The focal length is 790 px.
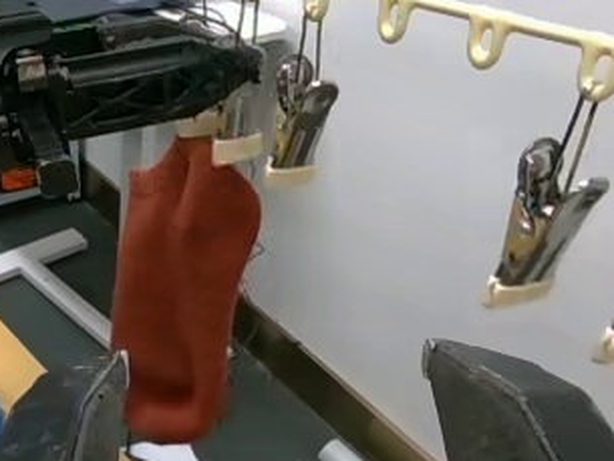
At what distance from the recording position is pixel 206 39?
0.289 metres

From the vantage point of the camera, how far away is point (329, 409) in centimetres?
130.1

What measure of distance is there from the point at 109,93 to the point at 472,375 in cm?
20.4

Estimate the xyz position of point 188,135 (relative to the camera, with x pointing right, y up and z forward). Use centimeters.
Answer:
(-5.1, 4.1, 33.5)

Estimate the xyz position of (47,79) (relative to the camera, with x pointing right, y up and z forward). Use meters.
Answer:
(-0.086, 0.050, 0.255)

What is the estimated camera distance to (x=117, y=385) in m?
0.092

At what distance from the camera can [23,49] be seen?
0.842 ft

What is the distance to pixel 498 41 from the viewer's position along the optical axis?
0.236m

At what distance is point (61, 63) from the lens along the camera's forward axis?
26.1 centimetres

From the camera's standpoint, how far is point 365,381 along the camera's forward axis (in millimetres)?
1282

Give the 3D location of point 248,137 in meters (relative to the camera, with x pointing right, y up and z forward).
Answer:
(-0.025, 0.038, 0.329)

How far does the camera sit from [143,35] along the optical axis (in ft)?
0.923

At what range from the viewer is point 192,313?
0.380 meters
